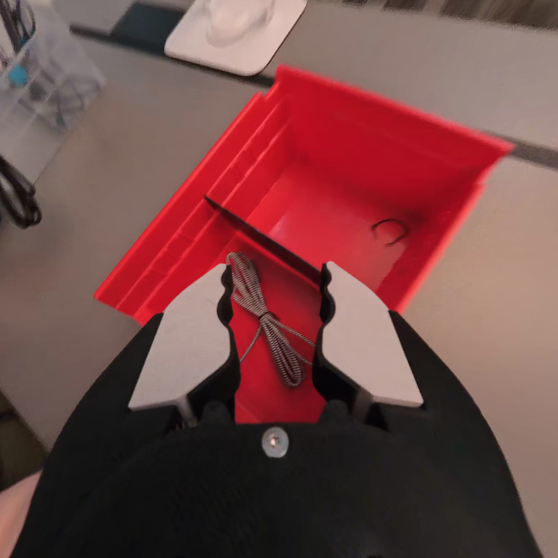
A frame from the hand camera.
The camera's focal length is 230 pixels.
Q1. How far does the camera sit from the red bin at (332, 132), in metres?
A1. 0.246 metres

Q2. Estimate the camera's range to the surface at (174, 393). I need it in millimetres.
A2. 63 millimetres

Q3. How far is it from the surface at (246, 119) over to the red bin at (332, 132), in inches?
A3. 3.5 inches

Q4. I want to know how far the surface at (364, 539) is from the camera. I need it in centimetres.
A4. 3.8 centimetres

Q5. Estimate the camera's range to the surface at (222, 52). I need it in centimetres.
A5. 39.6 centimetres

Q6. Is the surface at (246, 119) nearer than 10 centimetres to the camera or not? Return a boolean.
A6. false

